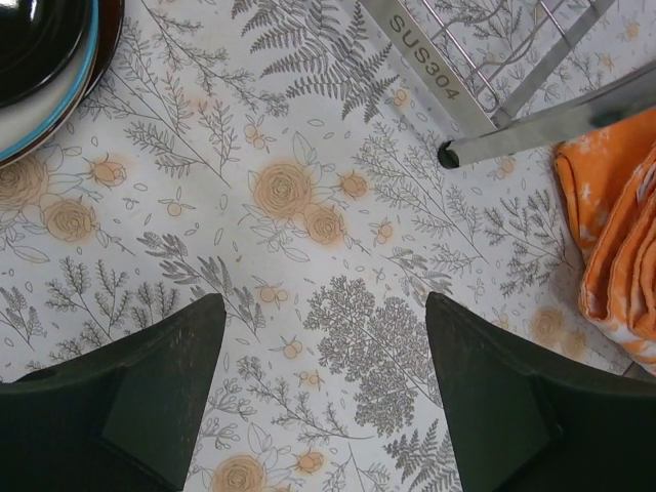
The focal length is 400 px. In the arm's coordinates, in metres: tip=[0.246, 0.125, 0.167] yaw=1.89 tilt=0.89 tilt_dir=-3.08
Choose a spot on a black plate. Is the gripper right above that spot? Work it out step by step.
Black plate: at (42, 31)
Going straight down, the gripper lands at: (263, 271)
Gap right in the picture ≈ -0.124 m
Gap up in the picture ≈ 0.132 m
Picture right, in the arm's axes = (cos(yaw), sin(yaw)) = (cos(1.89), sin(1.89)) = (-0.314, 0.949)
Picture up, in the arm's axes = (-sin(yaw), cos(yaw)) = (-0.949, -0.314)
Move = gap right × picture right + gap up × picture up = -0.124 × (-0.314, 0.949) + 0.132 × (-0.949, -0.314) = (-0.086, -0.159) m
Target = tip + move = (0.246, 0.125) + (-0.086, -0.159) = (0.160, -0.034) m
Length of the move = √((-0.086)² + (-0.159)²) = 0.181 m
Lined up (within 0.02 m)? 0.181 ≥ 0.02, so no
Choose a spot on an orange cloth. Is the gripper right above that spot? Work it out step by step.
Orange cloth: at (607, 168)
Going straight down, the gripper lands at: (263, 271)
Gap right in the picture ≈ 0.312 m
Gap up in the picture ≈ 0.091 m
Picture right, in the arm's axes = (cos(yaw), sin(yaw)) = (cos(1.89), sin(1.89)) = (-0.314, 0.949)
Picture up, in the arm's axes = (-sin(yaw), cos(yaw)) = (-0.949, -0.314)
Move = gap right × picture right + gap up × picture up = 0.312 × (-0.314, 0.949) + 0.091 × (-0.949, -0.314) = (-0.184, 0.268) m
Target = tip + move = (0.246, 0.125) + (-0.184, 0.268) = (0.062, 0.393) m
Length of the move = √((-0.184)² + 0.268²) = 0.325 m
Lined up (within 0.02 m)? 0.325 ≥ 0.02, so no
